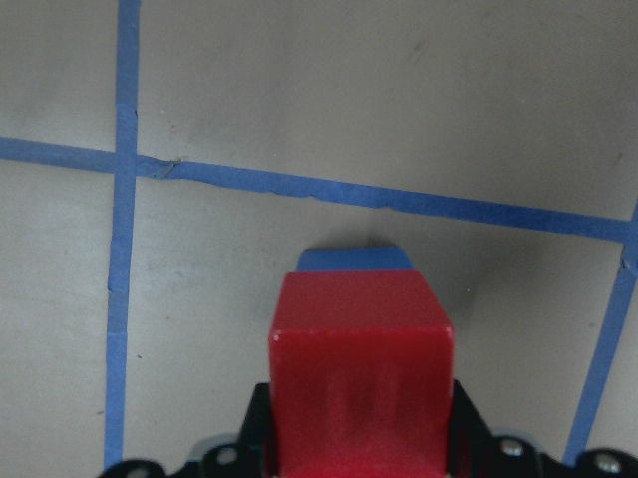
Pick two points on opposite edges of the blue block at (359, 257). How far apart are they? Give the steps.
True size ≈ 4.8 cm
Endpoints: (299, 259), (407, 257)
Size in pixels = √((407 - 299)² + (259 - 257)²) = 108 px
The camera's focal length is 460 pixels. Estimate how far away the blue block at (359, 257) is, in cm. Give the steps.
Depth = focal length × true size / size in pixels = 460 × 4.8 / 108 = 20.4 cm
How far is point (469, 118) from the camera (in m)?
0.20
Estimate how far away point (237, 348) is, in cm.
23.2
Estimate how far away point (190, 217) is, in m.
0.22
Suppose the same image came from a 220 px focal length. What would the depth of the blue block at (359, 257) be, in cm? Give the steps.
Depth = focal length × true size / size in pixels = 220 × 4.8 / 108 = 9.8 cm
